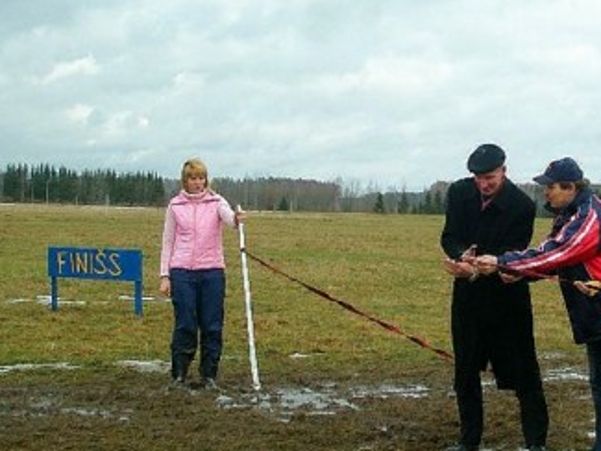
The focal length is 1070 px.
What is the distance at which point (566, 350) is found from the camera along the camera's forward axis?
1427 centimetres

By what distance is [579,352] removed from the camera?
1402 centimetres

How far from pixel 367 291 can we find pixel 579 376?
1165 cm

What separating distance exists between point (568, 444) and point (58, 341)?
8.23 m

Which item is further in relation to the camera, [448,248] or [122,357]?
[122,357]

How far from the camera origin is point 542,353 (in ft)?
45.4

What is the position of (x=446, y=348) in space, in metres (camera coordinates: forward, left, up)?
(15.12, -2.08, -1.75)

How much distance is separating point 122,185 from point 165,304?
32.7 feet

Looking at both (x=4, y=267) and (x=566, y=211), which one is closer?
(x=566, y=211)

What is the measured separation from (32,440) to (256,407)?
2.16m

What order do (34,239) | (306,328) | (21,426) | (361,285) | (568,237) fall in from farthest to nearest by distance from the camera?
(34,239)
(361,285)
(306,328)
(21,426)
(568,237)

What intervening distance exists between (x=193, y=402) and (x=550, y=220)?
426 centimetres

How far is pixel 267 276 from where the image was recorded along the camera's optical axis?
26162mm

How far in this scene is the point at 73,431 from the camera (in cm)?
880

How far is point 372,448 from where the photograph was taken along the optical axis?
815 centimetres

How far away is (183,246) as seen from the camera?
428 inches

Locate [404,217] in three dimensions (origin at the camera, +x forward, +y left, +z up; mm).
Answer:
(61621, -6021, 479)

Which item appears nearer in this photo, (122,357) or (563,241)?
(563,241)

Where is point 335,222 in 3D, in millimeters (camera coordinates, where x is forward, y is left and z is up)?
(64484, -2153, 167)

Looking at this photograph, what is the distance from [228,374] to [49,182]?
2489 centimetres

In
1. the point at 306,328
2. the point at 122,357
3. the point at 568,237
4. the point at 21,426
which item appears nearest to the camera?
the point at 568,237

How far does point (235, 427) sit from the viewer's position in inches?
351

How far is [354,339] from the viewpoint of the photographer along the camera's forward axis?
49.5 feet
